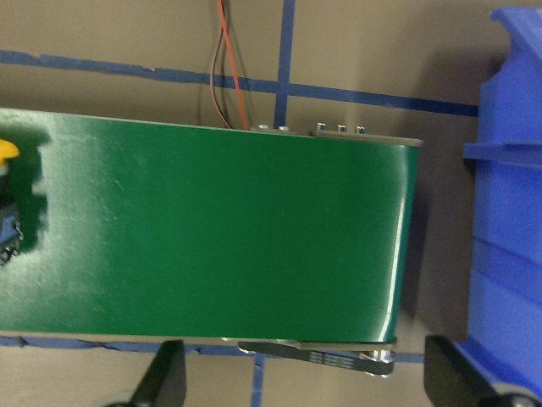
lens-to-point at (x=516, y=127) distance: 294mm
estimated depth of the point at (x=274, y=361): 373mm
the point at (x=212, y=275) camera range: 280mm
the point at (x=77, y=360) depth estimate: 355mm
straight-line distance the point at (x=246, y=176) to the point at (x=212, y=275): 74mm
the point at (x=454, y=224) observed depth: 366mm
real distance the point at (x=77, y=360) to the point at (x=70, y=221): 162mm
